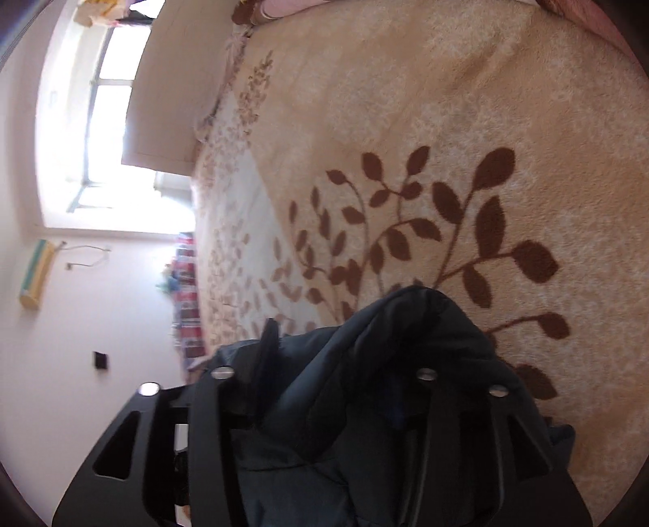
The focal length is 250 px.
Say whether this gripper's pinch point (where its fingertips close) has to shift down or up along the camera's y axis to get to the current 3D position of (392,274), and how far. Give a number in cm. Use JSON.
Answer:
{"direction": "up", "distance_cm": 3.1}

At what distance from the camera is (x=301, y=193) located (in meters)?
0.27

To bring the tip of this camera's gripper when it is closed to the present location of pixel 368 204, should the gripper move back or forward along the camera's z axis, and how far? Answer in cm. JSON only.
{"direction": "forward", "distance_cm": 6.1}

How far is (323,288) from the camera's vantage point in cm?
23.6

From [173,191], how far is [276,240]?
137.98 inches

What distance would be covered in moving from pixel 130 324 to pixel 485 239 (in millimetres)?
2375

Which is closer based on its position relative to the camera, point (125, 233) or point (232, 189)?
point (232, 189)

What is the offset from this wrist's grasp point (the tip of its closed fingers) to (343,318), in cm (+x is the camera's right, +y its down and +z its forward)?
(1.7, 0.7, 8.2)

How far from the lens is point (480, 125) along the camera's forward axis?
110mm

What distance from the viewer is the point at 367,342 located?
9.4 centimetres

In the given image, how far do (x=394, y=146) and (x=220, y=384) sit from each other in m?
0.18

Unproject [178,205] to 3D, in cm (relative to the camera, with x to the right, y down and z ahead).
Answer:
(-191.4, -81.9, 286.7)

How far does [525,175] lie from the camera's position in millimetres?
93

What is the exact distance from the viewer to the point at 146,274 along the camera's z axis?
203.2 cm

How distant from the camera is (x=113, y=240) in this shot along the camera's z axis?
78.74 inches

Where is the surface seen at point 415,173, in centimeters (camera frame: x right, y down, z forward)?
(6.3, -6.3, 15.4)

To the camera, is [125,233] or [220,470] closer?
[220,470]

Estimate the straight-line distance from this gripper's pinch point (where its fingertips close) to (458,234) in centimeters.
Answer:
9.6

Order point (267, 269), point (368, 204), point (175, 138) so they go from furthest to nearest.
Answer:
point (175, 138), point (267, 269), point (368, 204)

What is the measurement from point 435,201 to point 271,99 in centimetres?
39.2

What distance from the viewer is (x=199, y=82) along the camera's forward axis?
1.01m

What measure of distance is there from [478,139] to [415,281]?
0.328ft

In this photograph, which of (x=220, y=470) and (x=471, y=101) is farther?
(x=471, y=101)

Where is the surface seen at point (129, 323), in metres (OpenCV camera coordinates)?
(-1.661, 0.484, 1.645)

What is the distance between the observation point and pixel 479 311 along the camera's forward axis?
0.12m

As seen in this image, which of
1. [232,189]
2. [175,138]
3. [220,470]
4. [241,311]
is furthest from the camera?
[175,138]

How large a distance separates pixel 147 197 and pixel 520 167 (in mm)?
3600
